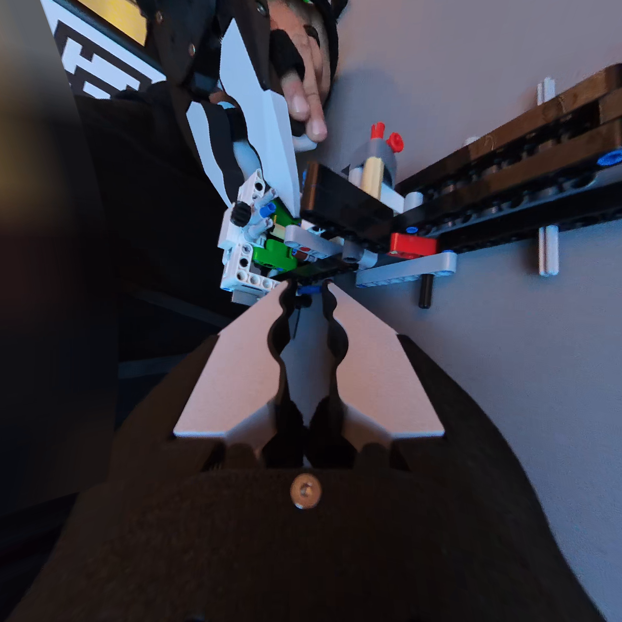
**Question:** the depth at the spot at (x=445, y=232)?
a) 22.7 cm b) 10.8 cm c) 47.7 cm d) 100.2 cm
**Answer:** b

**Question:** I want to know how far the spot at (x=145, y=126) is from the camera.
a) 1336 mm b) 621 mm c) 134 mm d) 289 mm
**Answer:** d

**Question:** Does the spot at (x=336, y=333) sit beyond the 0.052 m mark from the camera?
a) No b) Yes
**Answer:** b

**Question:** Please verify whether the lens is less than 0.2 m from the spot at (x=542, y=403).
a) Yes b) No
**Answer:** a

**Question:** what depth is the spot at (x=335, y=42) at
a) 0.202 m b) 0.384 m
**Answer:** a

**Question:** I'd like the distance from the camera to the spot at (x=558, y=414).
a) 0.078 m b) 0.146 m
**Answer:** a

